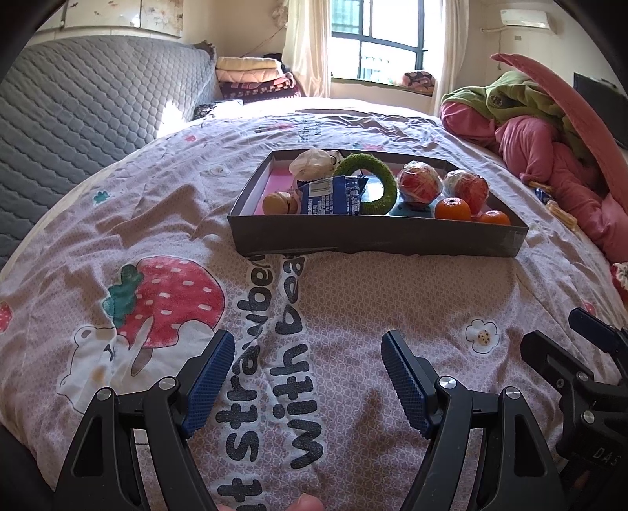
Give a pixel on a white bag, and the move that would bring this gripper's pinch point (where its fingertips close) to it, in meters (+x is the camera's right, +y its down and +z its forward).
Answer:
[311, 163], offset (0.002, -0.152, 0.119)

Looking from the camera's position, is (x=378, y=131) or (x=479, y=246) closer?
(x=479, y=246)

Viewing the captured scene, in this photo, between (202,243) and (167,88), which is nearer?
(202,243)

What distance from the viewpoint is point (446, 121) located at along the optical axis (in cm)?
78.0

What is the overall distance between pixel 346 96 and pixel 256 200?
9.256 ft

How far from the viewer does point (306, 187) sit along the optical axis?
21.1cm

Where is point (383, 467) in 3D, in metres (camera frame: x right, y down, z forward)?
(0.035, 0.095, 0.083)

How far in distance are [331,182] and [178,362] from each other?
184 mm

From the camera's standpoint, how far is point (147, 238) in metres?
0.229

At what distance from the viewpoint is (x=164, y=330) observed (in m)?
0.134

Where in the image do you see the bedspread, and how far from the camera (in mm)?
(165, 298), 150 mm

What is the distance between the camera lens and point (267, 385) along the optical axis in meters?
0.120

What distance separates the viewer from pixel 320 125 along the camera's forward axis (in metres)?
0.583

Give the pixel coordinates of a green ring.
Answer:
(387,182)

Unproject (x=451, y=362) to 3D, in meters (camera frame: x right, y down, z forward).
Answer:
(0.090, 0.059, 0.128)

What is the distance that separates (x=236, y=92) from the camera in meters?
1.446

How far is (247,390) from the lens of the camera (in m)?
0.115

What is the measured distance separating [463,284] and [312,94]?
2673 mm

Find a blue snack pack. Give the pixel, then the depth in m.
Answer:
(332, 196), 0.198 m

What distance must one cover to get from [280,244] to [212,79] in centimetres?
181.6

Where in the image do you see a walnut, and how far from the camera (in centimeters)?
(276,204), 21.3 centimeters

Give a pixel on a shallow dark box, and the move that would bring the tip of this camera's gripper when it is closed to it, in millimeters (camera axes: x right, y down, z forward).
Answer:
(376,239), offset (54, -59, 62)

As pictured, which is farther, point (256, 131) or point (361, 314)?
point (256, 131)
